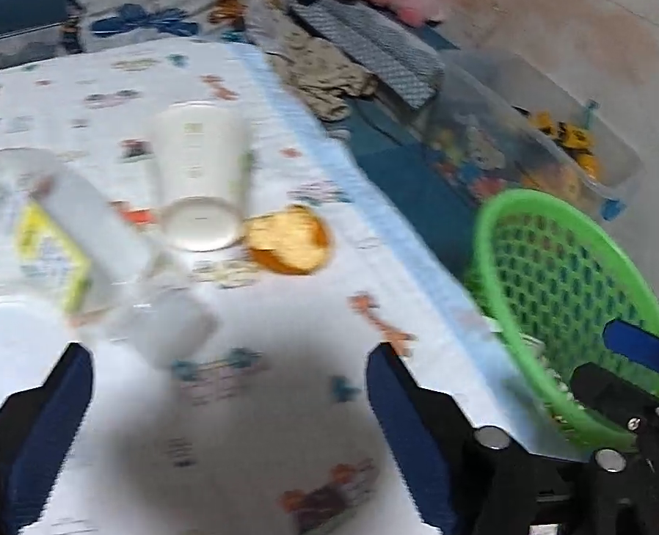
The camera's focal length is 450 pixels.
Q: From where this photo was taken, how far away is the tipped white cup at (199, 174)?
[1] 0.406 m
[2] 0.250 m
A: 2
Q: Now determine: the orange peel at (290, 240) or point (389, 23), which is farther from the camera?
[1] point (389, 23)
[2] the orange peel at (290, 240)
A: 1
Q: Depth estimate for point (552, 474), please.
[1] 0.154 m
[2] 0.077 m
A: 2
Q: Which of the two, point (176, 451) or point (317, 277), is further from the camera?
[1] point (317, 277)
[2] point (176, 451)
A: 1
Q: camera-to-point (442, 151) minus camera-to-point (128, 500)?
[1] 0.748 m
[2] 0.431 m
A: 1
